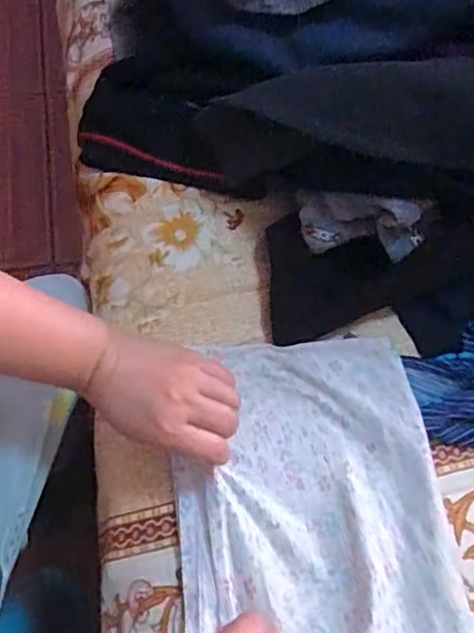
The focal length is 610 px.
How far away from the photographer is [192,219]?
0.559m

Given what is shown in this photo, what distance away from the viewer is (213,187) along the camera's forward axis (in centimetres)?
56.9

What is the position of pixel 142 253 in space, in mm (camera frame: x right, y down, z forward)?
(-86, -58, 549)

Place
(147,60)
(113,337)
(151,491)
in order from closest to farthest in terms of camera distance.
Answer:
(113,337) < (151,491) < (147,60)

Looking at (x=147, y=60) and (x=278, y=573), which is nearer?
(x=278, y=573)

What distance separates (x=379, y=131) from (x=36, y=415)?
372mm

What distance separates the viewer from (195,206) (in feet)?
1.848

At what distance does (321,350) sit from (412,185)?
0.152 metres

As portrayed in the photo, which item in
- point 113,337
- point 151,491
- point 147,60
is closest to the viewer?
point 113,337

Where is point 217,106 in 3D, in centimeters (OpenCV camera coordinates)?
(-1.8, -18.9, 52.9)

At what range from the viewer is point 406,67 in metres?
0.446

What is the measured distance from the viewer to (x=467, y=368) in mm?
527

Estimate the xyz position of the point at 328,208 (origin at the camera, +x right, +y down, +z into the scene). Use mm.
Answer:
(78, -94, 523)

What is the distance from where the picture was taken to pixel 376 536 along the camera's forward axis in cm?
46.8

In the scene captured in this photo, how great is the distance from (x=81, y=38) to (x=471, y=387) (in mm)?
554

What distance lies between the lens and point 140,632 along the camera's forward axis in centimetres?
45.8

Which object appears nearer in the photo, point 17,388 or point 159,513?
point 159,513

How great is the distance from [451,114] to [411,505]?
0.286m

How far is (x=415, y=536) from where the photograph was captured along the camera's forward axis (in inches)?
18.44

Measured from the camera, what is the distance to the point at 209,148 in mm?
552

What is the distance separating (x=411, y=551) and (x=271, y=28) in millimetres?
421

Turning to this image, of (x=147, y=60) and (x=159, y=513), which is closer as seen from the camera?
(x=159, y=513)

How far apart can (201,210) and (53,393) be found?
0.690ft
